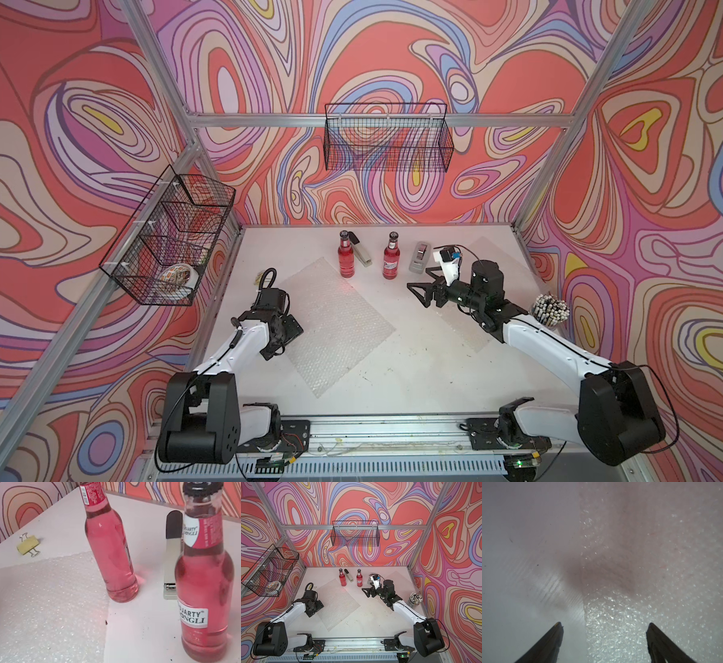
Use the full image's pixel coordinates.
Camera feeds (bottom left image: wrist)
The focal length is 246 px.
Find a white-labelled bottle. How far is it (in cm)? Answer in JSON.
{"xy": [205, 592], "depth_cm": 22.9}
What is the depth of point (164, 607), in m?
0.387
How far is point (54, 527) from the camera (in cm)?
65.8
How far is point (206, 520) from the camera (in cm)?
19.6
